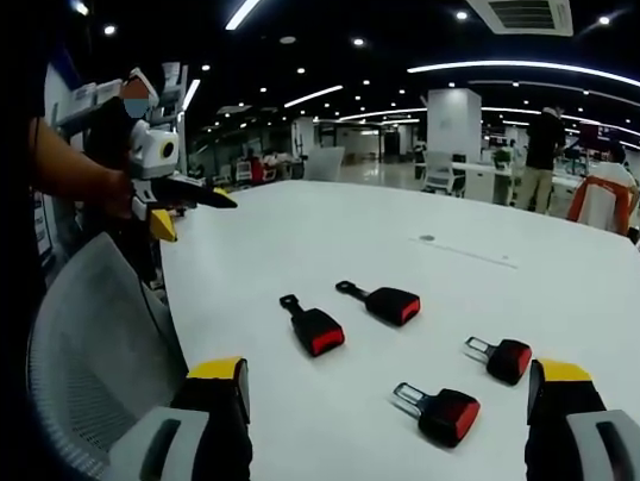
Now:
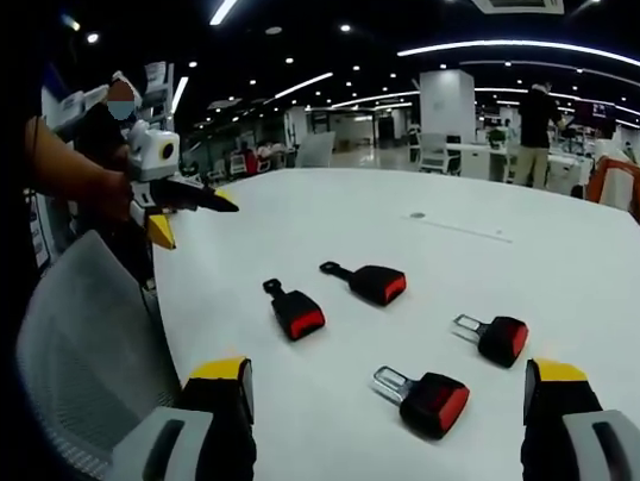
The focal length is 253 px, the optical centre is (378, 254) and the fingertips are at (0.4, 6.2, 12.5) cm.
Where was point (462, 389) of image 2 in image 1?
[474, 404]
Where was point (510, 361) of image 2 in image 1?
[516, 379]
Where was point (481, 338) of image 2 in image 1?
[489, 359]
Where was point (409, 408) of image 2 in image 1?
[427, 420]
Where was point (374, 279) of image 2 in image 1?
[390, 300]
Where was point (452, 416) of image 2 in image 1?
[465, 427]
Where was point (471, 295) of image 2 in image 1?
[480, 318]
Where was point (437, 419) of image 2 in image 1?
[454, 429]
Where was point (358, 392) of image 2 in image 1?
[378, 406]
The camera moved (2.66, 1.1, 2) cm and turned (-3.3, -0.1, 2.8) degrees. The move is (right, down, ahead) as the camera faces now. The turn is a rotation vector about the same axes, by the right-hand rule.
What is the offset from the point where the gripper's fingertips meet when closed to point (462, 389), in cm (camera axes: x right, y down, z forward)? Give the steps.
In image 1: (474, 404)
Lens distortion: too large to triangulate
Estimated depth: about 17.8 cm
Right of the camera: about 6.9 cm
Down from the camera: about 11.2 cm
From the fingertips = (right, down, depth) - fingertips = (6.9, 11.2, 17.8) - (0.4, 6.2, 12.5) = (6.5, 5.0, 5.3) cm
Between the fingers? no
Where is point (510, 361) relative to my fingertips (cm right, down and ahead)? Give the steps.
In image 1: (516, 379)
Lens distortion: too large to triangulate
Estimated depth: about 21.5 cm
Right of the camera: about 13.5 cm
Down from the camera: about 10.9 cm
From the fingertips = (right, down, depth) - fingertips = (13.5, 10.9, 21.5) - (0.4, 6.2, 12.5) = (13.1, 4.7, 9.0) cm
Between the fingers? no
